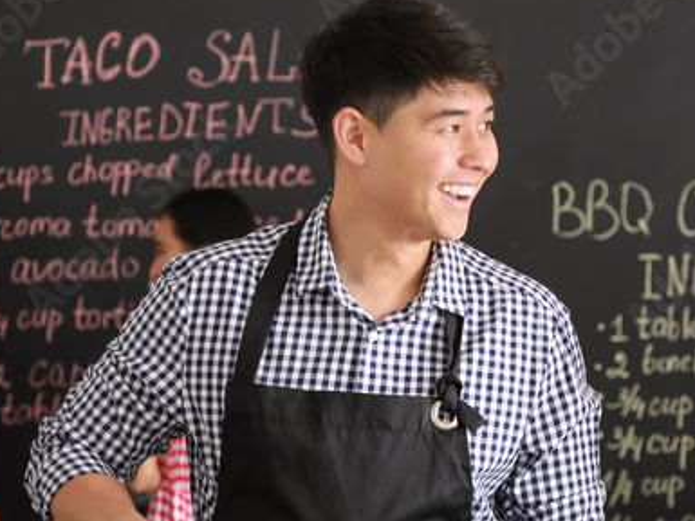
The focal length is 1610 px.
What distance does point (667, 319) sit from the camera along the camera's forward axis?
3.98 meters

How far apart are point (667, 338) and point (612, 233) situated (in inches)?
11.7

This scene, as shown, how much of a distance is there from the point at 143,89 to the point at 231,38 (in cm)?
25

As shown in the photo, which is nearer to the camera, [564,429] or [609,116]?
[564,429]

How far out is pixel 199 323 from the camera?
6.46 ft

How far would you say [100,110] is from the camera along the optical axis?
4.11 m

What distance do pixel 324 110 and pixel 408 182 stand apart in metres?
0.18

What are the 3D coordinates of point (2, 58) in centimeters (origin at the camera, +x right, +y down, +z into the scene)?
(-85, -50, 413)

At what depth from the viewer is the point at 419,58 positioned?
1.93m

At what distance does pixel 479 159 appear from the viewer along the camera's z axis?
75.5 inches

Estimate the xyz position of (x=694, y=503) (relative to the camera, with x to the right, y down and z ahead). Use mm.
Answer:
(867, 612, 3965)

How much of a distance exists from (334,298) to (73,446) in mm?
356

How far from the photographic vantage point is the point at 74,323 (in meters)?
4.09

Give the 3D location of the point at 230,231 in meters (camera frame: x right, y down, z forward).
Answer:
(-0.26, -0.06, 3.63)

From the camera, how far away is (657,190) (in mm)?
3977

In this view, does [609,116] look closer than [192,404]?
No

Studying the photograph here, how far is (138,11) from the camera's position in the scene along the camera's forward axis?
4131mm

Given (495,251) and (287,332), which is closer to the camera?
(287,332)

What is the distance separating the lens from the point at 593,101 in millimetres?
4007

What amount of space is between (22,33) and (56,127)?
250 mm

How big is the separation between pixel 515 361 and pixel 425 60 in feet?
1.24
